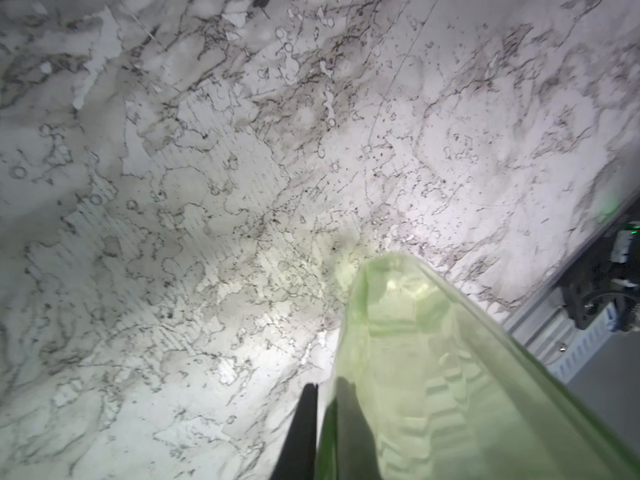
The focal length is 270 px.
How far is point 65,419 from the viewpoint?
0.480 ft

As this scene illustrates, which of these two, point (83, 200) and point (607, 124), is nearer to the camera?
point (83, 200)

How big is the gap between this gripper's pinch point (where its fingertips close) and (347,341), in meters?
0.114

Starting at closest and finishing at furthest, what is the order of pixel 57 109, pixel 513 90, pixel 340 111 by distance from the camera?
pixel 57 109
pixel 340 111
pixel 513 90

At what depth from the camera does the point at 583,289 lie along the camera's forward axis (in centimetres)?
28.3

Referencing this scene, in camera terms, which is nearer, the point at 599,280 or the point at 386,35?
the point at 386,35

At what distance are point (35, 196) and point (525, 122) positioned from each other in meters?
0.349

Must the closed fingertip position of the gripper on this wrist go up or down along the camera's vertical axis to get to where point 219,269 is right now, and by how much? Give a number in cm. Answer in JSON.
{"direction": "up", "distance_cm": 3.6}

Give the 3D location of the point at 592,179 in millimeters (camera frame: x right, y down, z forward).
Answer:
(290, -60, 282)

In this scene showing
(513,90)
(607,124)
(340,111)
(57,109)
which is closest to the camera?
(57,109)

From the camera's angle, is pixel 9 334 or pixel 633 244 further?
pixel 633 244

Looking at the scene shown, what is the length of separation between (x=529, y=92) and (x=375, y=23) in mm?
157

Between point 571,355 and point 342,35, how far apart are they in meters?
0.389

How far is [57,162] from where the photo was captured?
0.135 m

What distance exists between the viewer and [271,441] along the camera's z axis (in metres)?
0.189

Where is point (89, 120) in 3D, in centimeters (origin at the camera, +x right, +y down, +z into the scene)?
(-11.6, -5.6, 13.7)

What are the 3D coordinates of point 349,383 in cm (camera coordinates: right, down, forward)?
(2.3, 10.1, 19.8)

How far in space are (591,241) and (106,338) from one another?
1.472ft

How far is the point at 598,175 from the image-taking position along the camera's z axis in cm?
28.5

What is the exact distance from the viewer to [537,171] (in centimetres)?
25.2

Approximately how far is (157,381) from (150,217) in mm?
92

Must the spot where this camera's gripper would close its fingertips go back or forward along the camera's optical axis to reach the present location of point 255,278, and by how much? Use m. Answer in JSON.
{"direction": "forward", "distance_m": 0.081}

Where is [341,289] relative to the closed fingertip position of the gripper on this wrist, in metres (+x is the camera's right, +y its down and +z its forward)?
(0.015, -0.019, 0.102)

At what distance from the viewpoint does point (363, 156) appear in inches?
7.48

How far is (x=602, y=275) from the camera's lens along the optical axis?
29.2cm

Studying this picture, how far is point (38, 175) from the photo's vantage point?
133 mm
